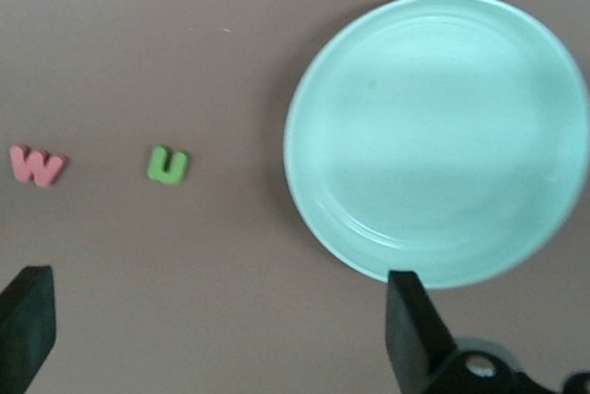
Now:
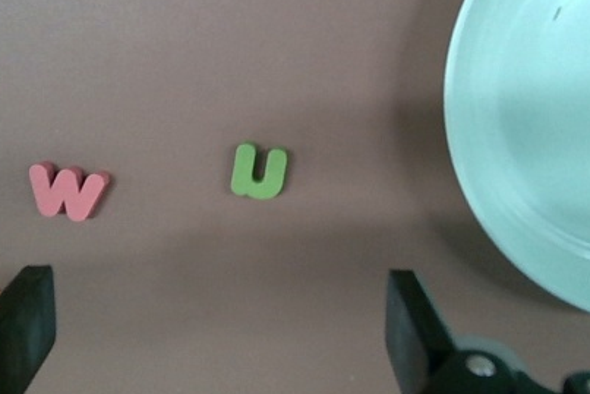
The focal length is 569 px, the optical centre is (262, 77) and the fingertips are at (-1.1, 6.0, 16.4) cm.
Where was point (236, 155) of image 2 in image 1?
[152, 154]
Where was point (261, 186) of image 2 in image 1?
[168, 175]
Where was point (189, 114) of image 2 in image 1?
[123, 122]
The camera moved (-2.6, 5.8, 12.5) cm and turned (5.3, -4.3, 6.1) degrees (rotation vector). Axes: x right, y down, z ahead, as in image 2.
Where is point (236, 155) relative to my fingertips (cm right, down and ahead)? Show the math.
Match in image 1: (152, 154)
Lens distortion: small
Corrected for the turn = (152, 154) rotated by (-5.3, 4.3, -6.1) degrees = (206, 216)
Disparity in y = 216 - 155 = 61 px
Pixels from centre = 216 - 77 = 139 px
Depth = (focal length * move down - pixels from centre * move ahead) / disparity = (569 * 5.8 - 139 * 12.5) / 61 = (3300.2 - 1737.5) / 61 = 1562.7 / 61 = 25.6 cm
Right of the camera = (x - centre x) * depth / focal length = (236 - 262) * 25.6 / 569 = -1.2 cm
Down from the camera = (y - centre y) * depth / focal length = (155 - 77) * 25.6 / 569 = 3.5 cm
From the fingertips = (right, down, depth) - fingertips = (-1.2, 3.5, 25.6) - (-1.1, 6.0, 16.4) = (-0.1, -2.5, 9.2) cm
Between the fingers? no
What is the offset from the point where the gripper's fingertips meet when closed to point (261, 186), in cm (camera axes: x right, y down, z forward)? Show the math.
Match in image 1: (168, 175)
Lens distortion: small
Corrected for the turn = (168, 175) rotated by (-5.3, 4.3, -6.1) degrees = (224, 236)
Disparity in y = 236 - 186 = 50 px
Pixels from centre = 236 - 77 = 159 px
Depth = (focal length * move down - pixels from centre * move ahead) / disparity = (569 * 5.8 - 159 * 12.5) / 50 = (3300.2 - 1987.5) / 50 = 1312.7 / 50 = 26.3 cm
Right of the camera = (x - centre x) * depth / focal length = (261 - 262) * 26.3 / 569 = 0.0 cm
Down from the camera = (y - centre y) * depth / focal length = (186 - 77) * 26.3 / 569 = 5.0 cm
From the fingertips = (right, down, depth) - fingertips = (0.0, 5.0, 26.3) - (-1.1, 6.0, 16.4) = (1.1, -1.0, 9.9) cm
Between the fingers? no
